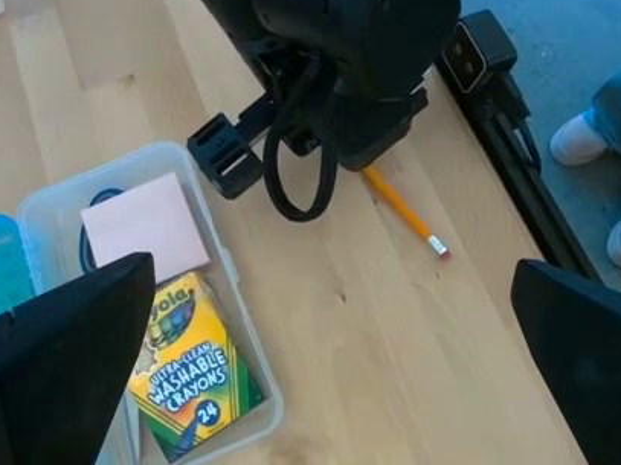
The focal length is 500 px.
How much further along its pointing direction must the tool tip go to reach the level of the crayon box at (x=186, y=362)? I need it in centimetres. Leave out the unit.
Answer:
16.5
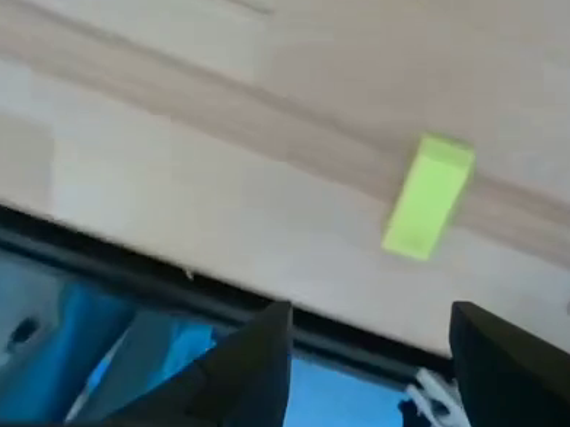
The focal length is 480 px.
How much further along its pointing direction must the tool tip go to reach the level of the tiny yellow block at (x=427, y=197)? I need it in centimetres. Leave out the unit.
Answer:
8.0
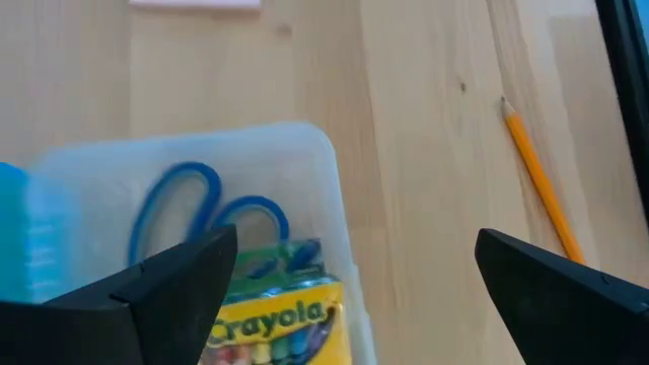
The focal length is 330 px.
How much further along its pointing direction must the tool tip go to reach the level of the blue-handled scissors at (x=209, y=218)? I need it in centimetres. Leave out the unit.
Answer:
6.1
